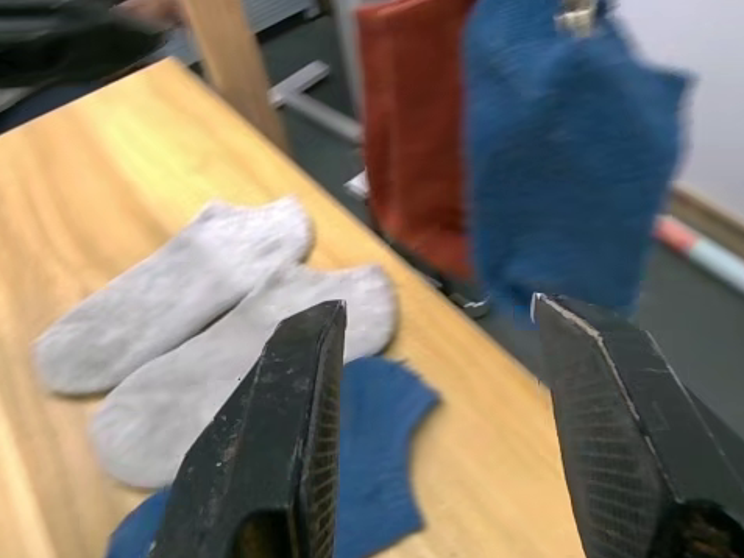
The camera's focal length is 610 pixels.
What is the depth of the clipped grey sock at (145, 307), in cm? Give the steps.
Real size ≈ 19.2 cm
Edge pixels: (43, 380), (297, 202)
Size in the image = sqrt((297 - 43)^2 + (380 - 202)^2) = 310 px
Distance from the camera = focal length * real size / size in the image = 610 * 19.2 / 310 = 37.8 cm
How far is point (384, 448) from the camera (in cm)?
31.3
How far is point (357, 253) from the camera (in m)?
0.398
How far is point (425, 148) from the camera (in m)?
0.326
